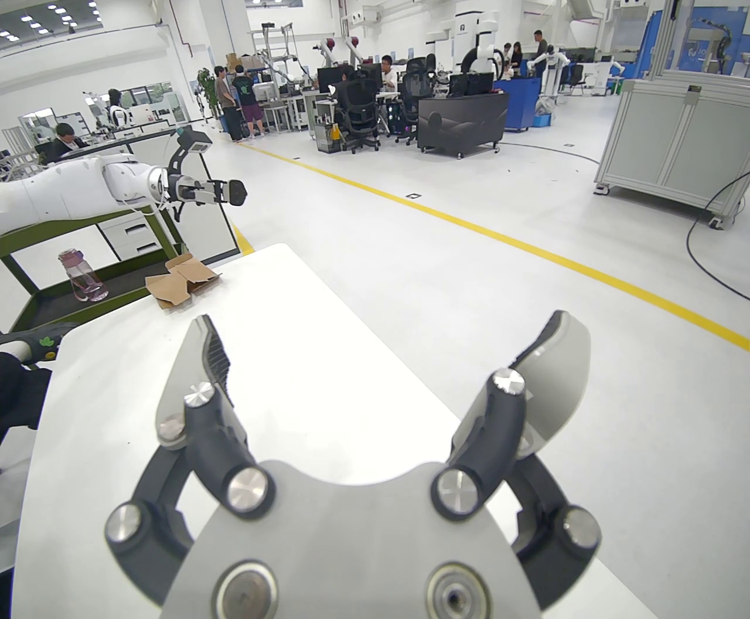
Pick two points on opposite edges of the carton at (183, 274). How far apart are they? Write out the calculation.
Physical size ≈ 13.9 cm
Endpoints: (155, 297), (201, 262)
Apparent size = √((201 − 155)² + (297 − 262)²) = 58 px
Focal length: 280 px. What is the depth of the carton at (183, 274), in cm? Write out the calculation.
Distance from the camera = focal length × physical size / apparent size = 280 × 13.9 / 58 = 67.1 cm
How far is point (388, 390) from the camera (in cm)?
42.7
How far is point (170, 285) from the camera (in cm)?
65.4
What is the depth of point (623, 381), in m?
1.02
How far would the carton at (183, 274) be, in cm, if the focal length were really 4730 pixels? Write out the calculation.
Distance from the camera = focal length × physical size / apparent size = 4730 × 13.9 / 58 = 1133.6 cm
